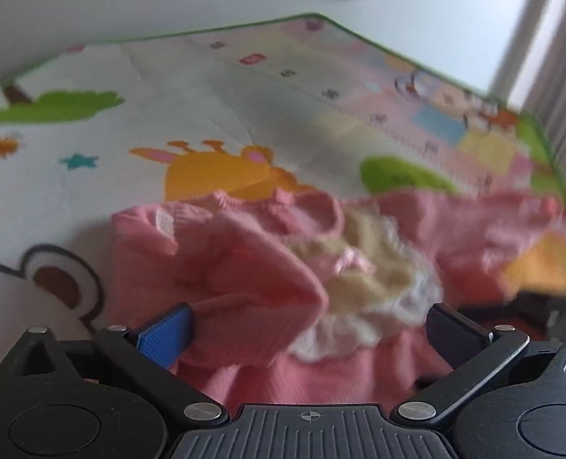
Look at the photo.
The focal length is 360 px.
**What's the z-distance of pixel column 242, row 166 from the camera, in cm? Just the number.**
41.3

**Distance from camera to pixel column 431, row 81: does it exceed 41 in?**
nope

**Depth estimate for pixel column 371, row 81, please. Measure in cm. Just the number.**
65.2

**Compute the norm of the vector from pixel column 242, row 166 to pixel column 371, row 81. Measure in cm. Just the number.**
38.7

